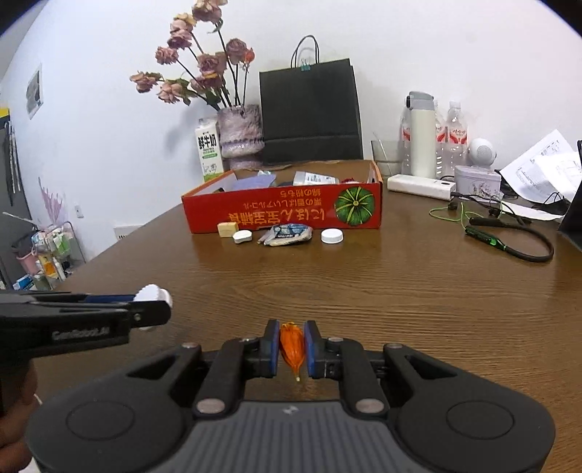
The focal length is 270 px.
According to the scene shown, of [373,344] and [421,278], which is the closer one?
[373,344]

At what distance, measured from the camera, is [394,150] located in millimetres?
598

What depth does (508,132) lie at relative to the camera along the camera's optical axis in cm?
50.6

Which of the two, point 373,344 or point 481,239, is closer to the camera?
point 373,344

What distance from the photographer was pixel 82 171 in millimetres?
1097

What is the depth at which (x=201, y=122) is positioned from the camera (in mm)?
713

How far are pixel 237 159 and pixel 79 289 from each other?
21.18 inches

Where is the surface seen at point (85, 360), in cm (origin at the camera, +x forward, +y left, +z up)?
(20.0, 20.9, -9.9)

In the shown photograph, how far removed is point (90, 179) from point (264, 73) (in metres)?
1.143

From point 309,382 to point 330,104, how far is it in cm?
61.7

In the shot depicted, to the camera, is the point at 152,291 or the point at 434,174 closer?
the point at 152,291

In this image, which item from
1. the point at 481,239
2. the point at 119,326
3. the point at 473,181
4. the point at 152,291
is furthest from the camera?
the point at 473,181

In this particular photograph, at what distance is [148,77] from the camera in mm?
565

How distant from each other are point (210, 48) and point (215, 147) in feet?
1.192

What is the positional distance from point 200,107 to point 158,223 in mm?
487

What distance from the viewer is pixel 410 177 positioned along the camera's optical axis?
541mm

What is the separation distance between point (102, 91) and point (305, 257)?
1.283 metres

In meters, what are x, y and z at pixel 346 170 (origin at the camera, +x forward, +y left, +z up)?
(0.552, -0.117, 0.197)

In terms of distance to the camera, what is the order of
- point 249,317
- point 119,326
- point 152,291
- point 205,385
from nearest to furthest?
point 205,385 → point 119,326 → point 152,291 → point 249,317

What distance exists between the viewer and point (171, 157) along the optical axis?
0.903 m

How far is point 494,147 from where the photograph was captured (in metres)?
0.546

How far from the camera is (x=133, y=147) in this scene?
0.930 meters

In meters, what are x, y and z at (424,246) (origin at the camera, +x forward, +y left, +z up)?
(0.320, -0.170, 0.020)
